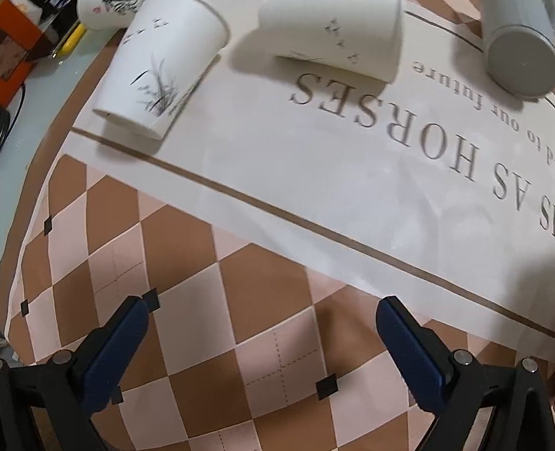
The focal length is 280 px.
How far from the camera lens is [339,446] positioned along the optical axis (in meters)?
0.136

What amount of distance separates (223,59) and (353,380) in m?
0.243

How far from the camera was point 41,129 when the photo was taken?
193 mm

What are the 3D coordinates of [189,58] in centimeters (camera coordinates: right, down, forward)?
(-5.3, -10.2, 14.1)

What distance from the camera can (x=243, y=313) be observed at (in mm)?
155

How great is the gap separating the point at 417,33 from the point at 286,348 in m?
0.273

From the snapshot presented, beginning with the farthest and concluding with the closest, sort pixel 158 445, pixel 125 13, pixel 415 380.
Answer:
pixel 125 13 → pixel 158 445 → pixel 415 380

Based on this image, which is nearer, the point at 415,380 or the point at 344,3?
the point at 415,380

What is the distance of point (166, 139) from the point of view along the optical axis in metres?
0.177

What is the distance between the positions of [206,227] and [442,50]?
247 millimetres

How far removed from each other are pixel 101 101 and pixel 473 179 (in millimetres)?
248

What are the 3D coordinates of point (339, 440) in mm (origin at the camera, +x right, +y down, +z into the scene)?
(43, 139, 137)

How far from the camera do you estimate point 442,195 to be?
159mm

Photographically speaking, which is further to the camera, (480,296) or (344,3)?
(480,296)

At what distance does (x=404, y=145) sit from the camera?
0.165 m

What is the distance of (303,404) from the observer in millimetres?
144

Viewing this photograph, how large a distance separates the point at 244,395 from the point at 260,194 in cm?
12.5

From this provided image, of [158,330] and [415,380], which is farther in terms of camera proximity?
[158,330]

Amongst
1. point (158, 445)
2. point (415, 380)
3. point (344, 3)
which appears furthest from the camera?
point (158, 445)

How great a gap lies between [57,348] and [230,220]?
0.182 metres

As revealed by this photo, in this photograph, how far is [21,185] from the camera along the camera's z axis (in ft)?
0.600

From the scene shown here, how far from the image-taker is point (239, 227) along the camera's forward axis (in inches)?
6.44

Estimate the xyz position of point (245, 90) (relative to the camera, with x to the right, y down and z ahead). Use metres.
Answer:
(-0.021, -0.095, 0.179)
